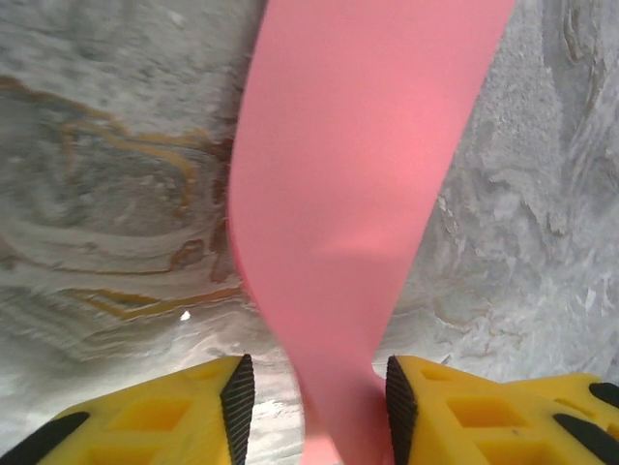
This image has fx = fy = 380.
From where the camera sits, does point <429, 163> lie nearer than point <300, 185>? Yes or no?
no
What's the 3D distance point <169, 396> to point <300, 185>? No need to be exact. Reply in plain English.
Just about 64 millimetres.
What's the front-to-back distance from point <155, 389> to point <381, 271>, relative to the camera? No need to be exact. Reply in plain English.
Approximately 75 millimetres.
